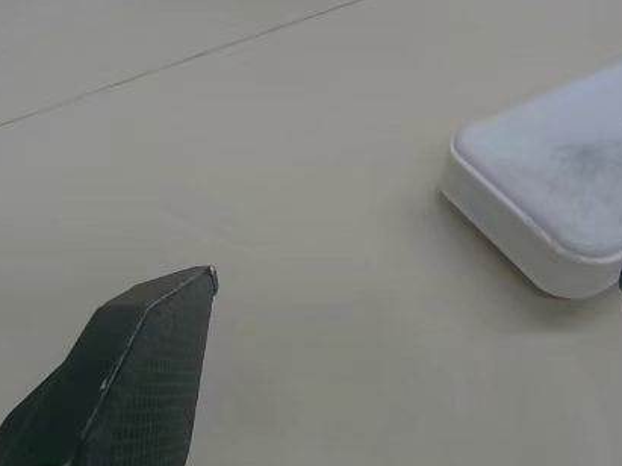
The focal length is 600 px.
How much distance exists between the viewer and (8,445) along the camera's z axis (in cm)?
5.9

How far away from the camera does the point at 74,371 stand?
6.5 cm

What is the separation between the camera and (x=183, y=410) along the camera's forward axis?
0.085 m

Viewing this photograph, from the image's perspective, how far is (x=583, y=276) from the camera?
0.171 m

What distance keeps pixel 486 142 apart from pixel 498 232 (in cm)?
3.0

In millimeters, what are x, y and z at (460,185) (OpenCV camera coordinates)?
(51, -16, 202)

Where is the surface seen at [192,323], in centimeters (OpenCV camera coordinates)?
(-1.8, 1.4, 9.1)

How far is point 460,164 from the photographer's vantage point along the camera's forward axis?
0.198 metres

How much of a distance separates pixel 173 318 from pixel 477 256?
0.145m

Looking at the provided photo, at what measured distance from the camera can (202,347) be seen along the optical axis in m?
0.097

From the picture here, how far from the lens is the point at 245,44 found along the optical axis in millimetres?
298

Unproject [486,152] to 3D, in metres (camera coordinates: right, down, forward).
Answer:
(0.058, -0.027, 0.195)

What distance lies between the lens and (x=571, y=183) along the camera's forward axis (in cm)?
18.3

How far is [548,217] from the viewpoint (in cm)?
17.6
